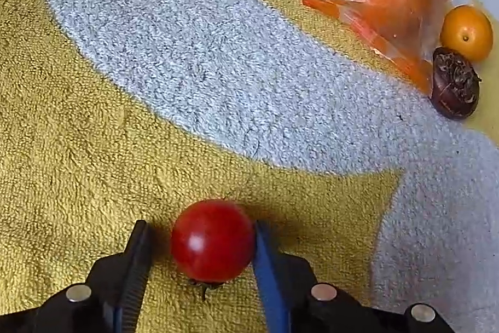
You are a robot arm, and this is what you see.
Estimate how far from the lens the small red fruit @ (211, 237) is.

approx. 0.106 meters

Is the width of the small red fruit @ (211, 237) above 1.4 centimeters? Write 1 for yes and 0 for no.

1

